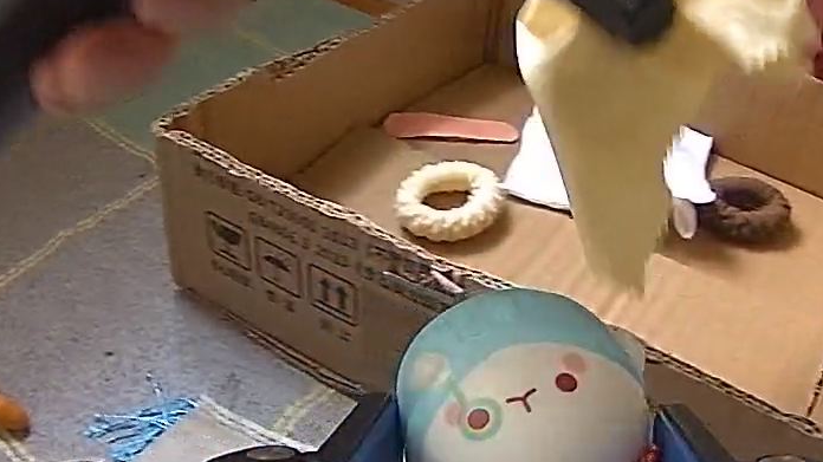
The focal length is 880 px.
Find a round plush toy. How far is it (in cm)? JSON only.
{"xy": [523, 404], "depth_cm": 12.2}
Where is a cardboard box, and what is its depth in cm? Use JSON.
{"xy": [312, 228], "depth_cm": 27.7}
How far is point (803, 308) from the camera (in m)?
0.367
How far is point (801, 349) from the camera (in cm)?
34.4
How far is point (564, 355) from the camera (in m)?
0.128
